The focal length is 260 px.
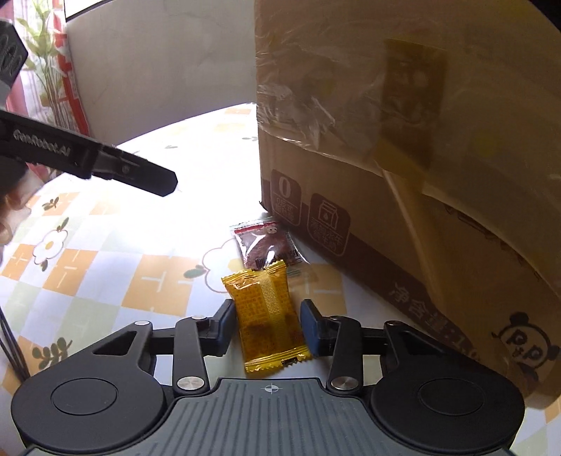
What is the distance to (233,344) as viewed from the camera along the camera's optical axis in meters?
0.14

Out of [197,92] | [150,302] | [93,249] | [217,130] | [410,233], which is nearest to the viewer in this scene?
[410,233]

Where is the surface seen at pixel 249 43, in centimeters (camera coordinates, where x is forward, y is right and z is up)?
(80.0, -8.3, 80.2)

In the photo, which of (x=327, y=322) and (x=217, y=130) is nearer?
(x=327, y=322)

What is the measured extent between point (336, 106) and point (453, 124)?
0.201 feet

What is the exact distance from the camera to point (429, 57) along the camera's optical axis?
68mm

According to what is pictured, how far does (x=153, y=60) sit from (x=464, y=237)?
1194mm

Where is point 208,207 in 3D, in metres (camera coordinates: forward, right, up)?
(0.251, -0.060, 0.043)

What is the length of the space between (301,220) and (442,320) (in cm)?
12.4

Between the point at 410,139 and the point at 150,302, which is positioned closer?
the point at 410,139

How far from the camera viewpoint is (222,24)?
728 mm

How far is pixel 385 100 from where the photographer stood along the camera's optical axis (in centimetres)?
9.7

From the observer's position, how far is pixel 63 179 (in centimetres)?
34.4

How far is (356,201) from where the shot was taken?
0.15m

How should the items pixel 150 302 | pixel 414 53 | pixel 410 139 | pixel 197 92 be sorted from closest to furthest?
pixel 414 53
pixel 410 139
pixel 150 302
pixel 197 92

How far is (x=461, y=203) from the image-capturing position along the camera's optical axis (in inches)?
3.61

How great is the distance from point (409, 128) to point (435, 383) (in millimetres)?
98

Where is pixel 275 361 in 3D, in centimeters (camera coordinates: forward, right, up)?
(12.6, 0.2, -5.5)

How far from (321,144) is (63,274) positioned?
246 mm

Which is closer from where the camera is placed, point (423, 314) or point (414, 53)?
point (414, 53)

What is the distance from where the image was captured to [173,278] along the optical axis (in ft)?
0.63

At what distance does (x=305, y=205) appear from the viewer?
0.19m

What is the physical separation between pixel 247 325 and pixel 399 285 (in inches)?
3.71
